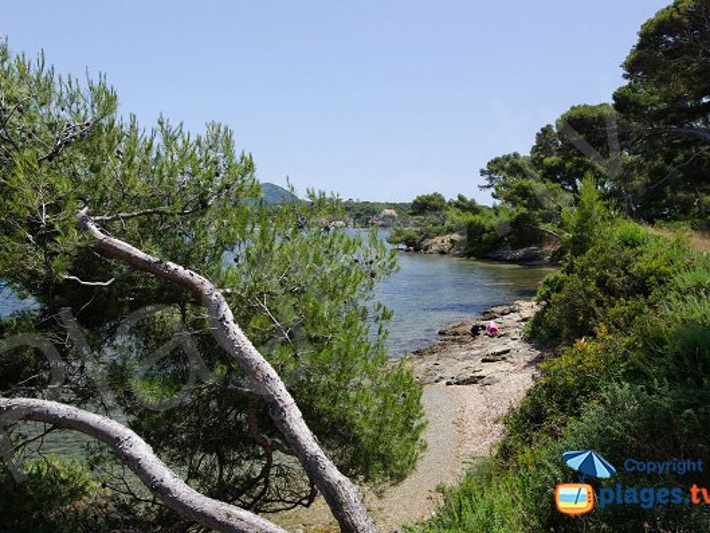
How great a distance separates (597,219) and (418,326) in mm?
9344

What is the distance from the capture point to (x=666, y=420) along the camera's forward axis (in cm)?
626

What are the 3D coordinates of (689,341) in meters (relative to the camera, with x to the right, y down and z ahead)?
(4.09, 0.92, 7.38)

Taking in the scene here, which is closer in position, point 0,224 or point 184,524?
point 0,224

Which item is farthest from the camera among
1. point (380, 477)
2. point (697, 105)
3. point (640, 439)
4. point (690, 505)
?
point (697, 105)

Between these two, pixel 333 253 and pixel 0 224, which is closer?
pixel 0 224

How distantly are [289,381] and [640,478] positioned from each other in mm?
3710

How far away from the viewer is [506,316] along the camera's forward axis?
87.5 feet

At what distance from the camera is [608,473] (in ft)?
17.9

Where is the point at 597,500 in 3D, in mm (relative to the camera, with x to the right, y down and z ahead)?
(2271, 2186, 5613)

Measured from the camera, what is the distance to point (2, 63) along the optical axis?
6.84m

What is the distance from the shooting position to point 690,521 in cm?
492

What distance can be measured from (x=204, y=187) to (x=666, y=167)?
108 feet

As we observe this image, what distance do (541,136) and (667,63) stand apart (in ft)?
113

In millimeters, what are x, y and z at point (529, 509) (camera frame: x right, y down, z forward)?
(1732, 2415, 5942)

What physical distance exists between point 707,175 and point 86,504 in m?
35.0

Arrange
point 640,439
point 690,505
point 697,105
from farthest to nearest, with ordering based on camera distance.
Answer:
point 697,105
point 640,439
point 690,505

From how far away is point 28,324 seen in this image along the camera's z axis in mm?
6554

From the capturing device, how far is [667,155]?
31.1m

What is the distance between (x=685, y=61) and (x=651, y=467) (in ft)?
64.7

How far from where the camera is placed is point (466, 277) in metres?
44.7

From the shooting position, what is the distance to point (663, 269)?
509 inches

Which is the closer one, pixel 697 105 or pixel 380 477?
pixel 380 477
